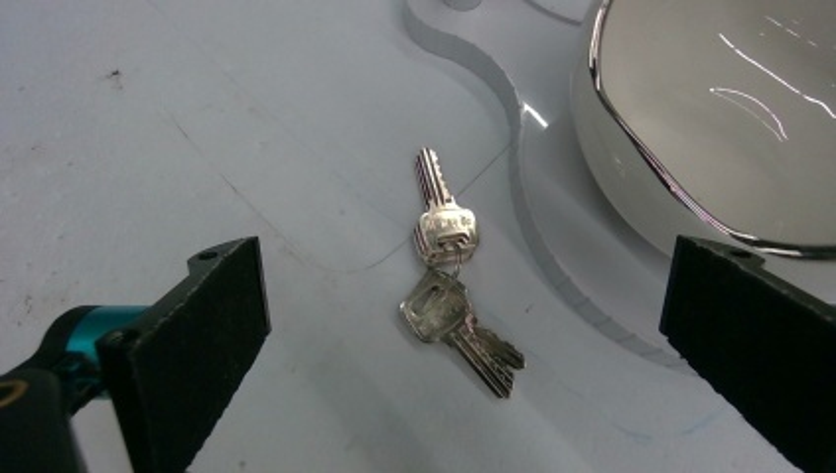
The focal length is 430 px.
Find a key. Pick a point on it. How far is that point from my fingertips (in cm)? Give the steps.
Where the fingertips would meet: at (451, 269), depth ≈ 11.2 cm
Key: at (436, 310), depth ≈ 16.3 cm
Forward = object depth - fingertip depth = 16.3 - 11.2 = 5.1 cm
Right of the fingertips ≈ -0.1 cm
Down from the fingertips ≈ 2.0 cm
Distance = √(forward² + right² + down²) = √(5.1² + (-0.1)² + 2.0²) = 5.5 cm
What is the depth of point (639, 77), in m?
0.171
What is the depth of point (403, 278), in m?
0.174
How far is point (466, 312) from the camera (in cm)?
16.4
